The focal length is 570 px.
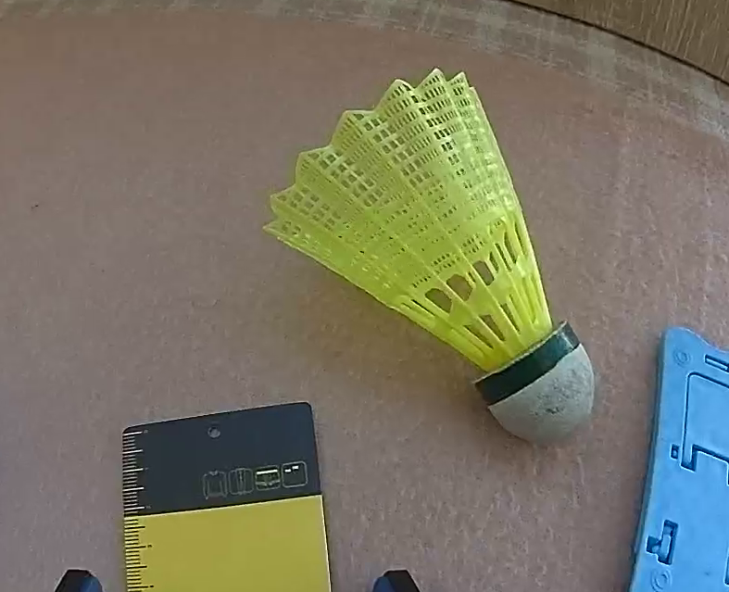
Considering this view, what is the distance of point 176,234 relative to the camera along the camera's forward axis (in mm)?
166

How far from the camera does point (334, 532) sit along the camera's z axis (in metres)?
0.120

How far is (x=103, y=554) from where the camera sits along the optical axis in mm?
117

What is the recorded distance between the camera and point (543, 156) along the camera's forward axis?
178 mm

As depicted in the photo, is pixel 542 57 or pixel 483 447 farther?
pixel 542 57

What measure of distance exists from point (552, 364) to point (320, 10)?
0.614 feet

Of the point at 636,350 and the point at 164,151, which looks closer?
the point at 636,350

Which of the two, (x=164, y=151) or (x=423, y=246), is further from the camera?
(x=164, y=151)

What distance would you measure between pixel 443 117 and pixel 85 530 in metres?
0.126

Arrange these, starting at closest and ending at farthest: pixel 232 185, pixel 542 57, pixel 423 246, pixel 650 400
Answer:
pixel 423 246
pixel 650 400
pixel 232 185
pixel 542 57

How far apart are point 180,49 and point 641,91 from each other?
0.609 feet

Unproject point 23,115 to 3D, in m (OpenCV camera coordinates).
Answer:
(-0.140, -0.088, 0.210)

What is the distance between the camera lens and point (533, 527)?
120 millimetres

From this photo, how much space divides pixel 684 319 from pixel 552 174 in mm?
59

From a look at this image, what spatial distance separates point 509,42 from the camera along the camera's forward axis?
213mm

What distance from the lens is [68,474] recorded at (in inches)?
5.03

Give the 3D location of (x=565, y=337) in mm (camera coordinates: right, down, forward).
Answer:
(43, 7, 117)

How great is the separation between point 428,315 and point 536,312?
0.024 metres

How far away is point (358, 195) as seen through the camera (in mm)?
111

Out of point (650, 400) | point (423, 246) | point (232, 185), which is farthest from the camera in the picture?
point (232, 185)

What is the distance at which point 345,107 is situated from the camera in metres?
0.191

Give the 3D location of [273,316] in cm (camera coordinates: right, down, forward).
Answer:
(-2.4, 0.5, 14.9)
